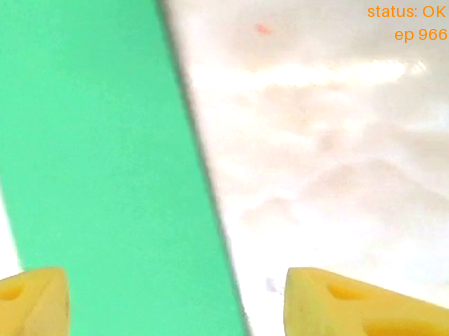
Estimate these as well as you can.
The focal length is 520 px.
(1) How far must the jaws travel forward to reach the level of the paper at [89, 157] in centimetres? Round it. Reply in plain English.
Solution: Looking down the gripper's axis, the fingertips are behind the paper at [89, 157] by 10 centimeters.
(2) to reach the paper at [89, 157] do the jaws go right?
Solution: No
